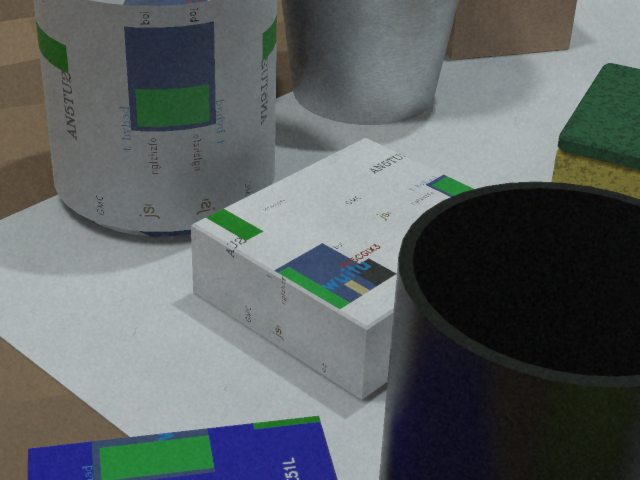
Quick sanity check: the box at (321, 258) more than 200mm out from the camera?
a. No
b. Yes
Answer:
b
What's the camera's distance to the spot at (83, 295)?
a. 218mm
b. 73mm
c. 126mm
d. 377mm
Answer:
d
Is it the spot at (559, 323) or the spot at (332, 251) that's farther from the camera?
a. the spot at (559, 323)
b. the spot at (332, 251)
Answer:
b
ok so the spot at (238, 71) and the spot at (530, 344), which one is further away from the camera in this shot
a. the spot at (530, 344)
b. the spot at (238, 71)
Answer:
b
